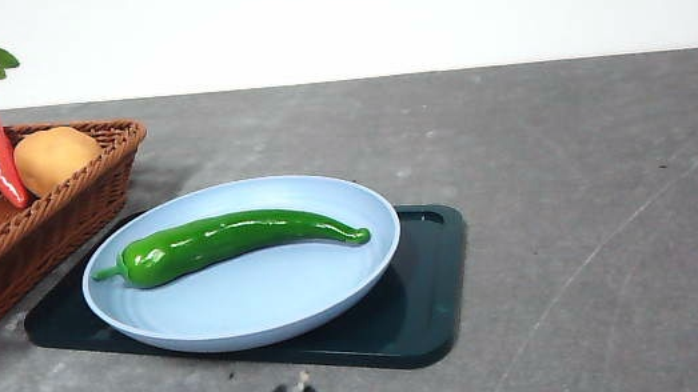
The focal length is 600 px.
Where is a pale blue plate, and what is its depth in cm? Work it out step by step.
Pixel: (258, 299)
Edges: (86, 298), (399, 231)
Apparent span = √((399 - 86)² + (298 - 231)²) = 320 px
Real span ≈ 19.0 cm
Distance = focal length · real span / apparent span = 600 · 19.0 / 320 = 35.6 cm
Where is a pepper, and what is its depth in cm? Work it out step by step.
Pixel: (174, 252)
Edges: (115, 265), (335, 220)
Apparent span = √((335 - 115)² + (265 - 220)²) = 225 px
Real span ≈ 14.6 cm
Distance = focal length · real span / apparent span = 600 · 14.6 / 225 = 38.9 cm
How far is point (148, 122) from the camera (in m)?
0.717
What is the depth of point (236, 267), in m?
0.403
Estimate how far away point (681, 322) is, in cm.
30.2
